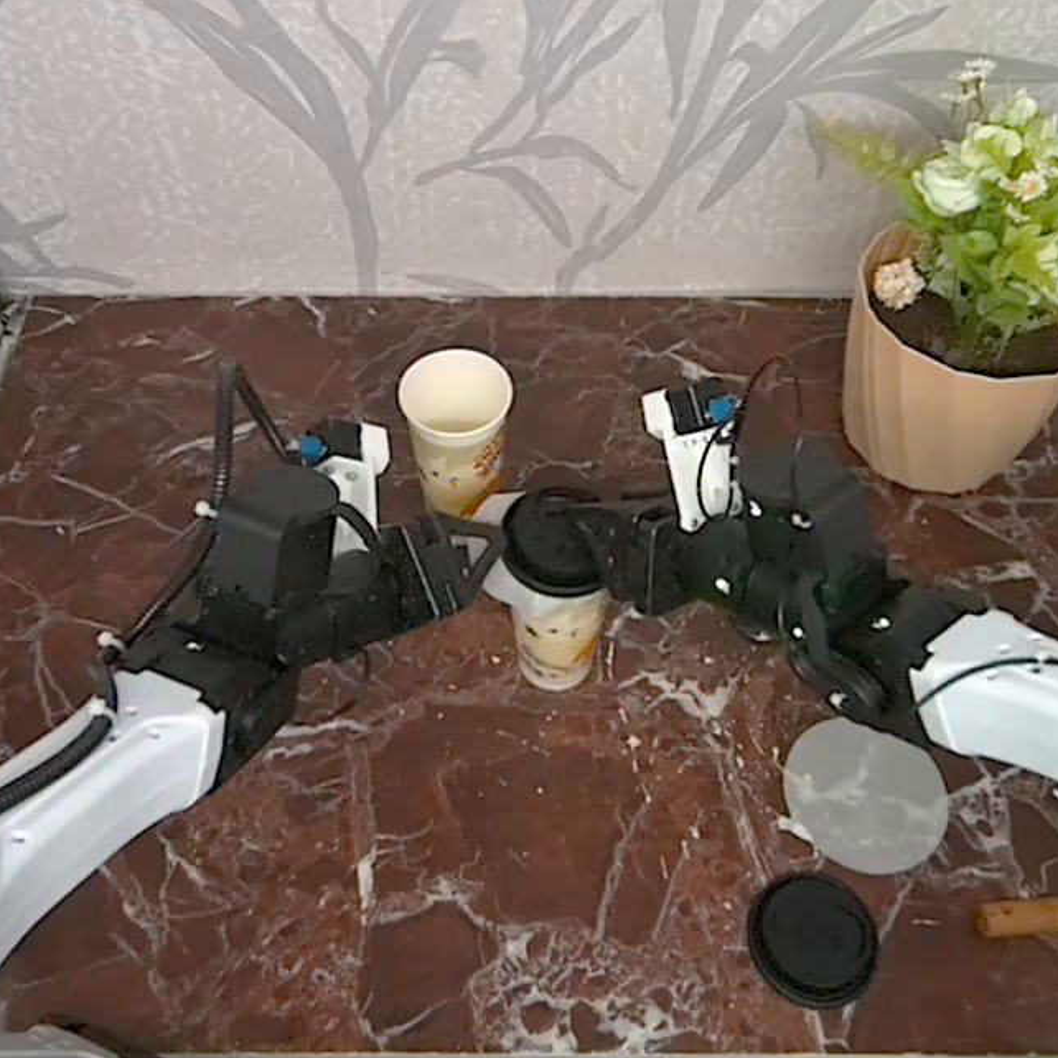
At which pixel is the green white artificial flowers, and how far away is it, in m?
(1024, 216), 0.857 m
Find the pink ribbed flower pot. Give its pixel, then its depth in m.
(930, 402), 0.972 m
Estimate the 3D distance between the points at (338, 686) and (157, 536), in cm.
22.2
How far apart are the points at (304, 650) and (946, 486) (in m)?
0.628
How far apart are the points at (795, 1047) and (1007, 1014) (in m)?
0.148
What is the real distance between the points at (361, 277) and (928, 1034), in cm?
83.3
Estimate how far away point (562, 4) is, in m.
1.028
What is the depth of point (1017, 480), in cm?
109.2
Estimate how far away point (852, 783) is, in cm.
91.2
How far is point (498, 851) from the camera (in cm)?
87.8
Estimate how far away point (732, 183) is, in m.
1.173
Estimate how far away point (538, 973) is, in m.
0.826
